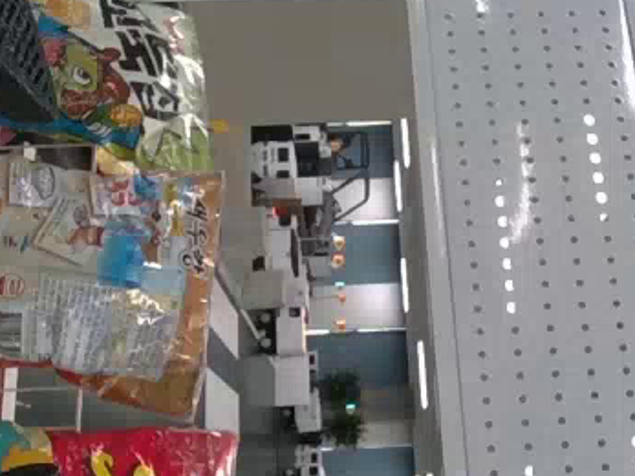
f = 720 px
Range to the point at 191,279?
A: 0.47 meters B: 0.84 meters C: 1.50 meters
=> A
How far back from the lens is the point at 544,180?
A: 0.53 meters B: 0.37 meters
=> A
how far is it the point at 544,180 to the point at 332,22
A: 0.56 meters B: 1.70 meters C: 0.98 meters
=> B
